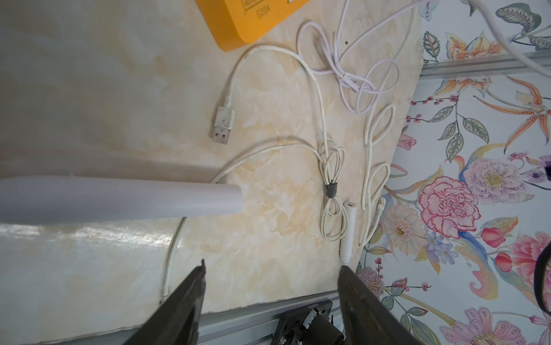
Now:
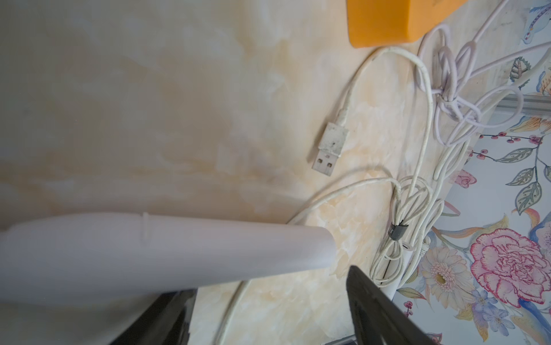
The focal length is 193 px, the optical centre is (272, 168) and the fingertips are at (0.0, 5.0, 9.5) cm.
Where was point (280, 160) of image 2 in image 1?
[183, 138]
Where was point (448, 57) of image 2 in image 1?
[325, 44]
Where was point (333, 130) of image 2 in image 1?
[222, 111]
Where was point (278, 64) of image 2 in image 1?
[158, 72]
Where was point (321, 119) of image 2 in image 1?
[213, 105]
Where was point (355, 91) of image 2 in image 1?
[236, 82]
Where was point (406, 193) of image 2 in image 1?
[325, 155]
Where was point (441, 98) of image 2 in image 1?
[336, 76]
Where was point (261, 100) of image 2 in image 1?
[151, 98]
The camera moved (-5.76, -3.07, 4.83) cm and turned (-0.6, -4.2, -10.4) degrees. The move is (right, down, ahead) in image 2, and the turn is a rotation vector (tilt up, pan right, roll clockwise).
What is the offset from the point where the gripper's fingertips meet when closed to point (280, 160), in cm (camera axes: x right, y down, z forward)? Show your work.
In image 1: (183, 138)
Lens distortion: small
With the camera's turn undone = (183, 138) rotated by (0.6, 4.2, 10.4) degrees = (206, 123)
Shift in x = 206 − 280 = -74 px
Pixels from centre = 206 − 272 = -66 px
Depth = (focal length × move right − pixels from centre × move ahead) / shift = (193 × (-5.76) − (-66) × 4.83) / (-74) = (-1111.68 − (-318.78)) / (-74) = -792.9 / (-74) = 10.7 cm
Right of the camera = (x − centre x) × depth / focal length = (280 − 272) × 10.7 / 193 = 0.4 cm
Down from the camera = (y − centre y) × depth / focal length = (160 − 168) × 10.7 / 193 = -0.4 cm
Offset = (right, down, depth) − fingertips = (0.4, -0.4, 10.7) − (0.0, 5.0, 9.5) = (0.4, -5.4, 1.2) cm
Between the fingers? no
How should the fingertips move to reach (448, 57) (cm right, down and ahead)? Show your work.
In image 1: (325, 44)
Lens distortion: small
With the camera's turn undone = (325, 44) rotated by (0.6, 4.2, 10.4) degrees = (364, 51)
Shift in x = 364 − 448 = -84 px
Pixels from centre = 364 − 272 = 92 px
Depth = (focal length × move right − pixels from centre × move ahead) / shift = (193 × (-5.76) − 92 × 4.83) / (-84) = (-1111.68 − 444.36) / (-84) = -1556.04 / (-84) = 18.5 cm
Right of the camera ≈ 16.9 cm
Down from the camera ≈ -9.9 cm
Offset = (right, down, depth) − fingertips = (16.9, -9.9, 18.5) − (0.0, 5.0, 9.5) = (16.9, -14.9, 9.0) cm
Between the fingers? no
